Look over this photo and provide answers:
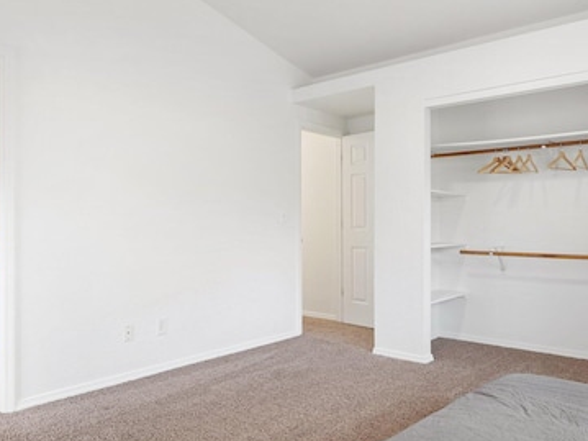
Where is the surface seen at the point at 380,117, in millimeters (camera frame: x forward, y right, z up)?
(4346, 722, 860)

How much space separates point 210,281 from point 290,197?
1.25 metres

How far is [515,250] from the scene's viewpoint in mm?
4618

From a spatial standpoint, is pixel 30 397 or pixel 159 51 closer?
pixel 30 397

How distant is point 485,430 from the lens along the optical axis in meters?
1.49

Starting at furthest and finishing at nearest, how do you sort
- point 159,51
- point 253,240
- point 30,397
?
1. point 253,240
2. point 159,51
3. point 30,397

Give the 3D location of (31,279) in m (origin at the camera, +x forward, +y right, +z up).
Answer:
(3.07, -1.61, -0.36)

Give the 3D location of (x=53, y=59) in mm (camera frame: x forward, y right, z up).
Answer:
(3204, -1527, 1013)

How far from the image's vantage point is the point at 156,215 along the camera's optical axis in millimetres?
3770

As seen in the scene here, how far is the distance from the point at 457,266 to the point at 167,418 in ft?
10.5

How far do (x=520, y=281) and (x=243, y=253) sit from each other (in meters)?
2.47

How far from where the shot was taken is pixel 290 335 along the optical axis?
4.91 metres

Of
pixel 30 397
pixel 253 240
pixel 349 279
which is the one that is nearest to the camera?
pixel 30 397

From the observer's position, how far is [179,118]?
396cm

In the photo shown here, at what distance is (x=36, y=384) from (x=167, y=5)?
2826mm

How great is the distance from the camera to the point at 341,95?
187 inches

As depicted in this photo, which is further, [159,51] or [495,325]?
[495,325]

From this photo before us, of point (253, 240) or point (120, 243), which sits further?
point (253, 240)

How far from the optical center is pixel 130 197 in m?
3.60

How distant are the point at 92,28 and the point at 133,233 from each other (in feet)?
4.62

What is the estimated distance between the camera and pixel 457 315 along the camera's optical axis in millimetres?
4962

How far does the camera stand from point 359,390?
11.1 feet

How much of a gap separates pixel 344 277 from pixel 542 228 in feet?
6.89
